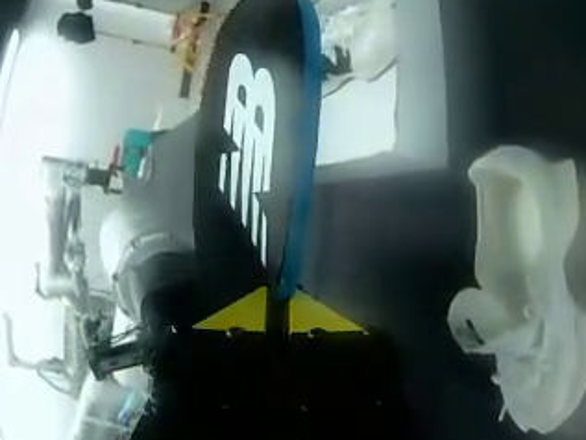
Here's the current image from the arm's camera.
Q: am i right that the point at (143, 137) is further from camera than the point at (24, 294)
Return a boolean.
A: False
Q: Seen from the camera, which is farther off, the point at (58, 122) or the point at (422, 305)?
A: The point at (58, 122).
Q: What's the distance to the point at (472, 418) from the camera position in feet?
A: Roughly 1.3 ft.
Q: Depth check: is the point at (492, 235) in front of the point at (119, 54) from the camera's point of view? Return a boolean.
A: True
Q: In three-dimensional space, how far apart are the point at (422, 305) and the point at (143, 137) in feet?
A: Roughly 9.0 ft.
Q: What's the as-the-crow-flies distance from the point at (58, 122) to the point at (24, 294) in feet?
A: Roughly 6.6 ft.
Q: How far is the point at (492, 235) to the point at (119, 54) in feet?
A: Roughly 15.5 ft.
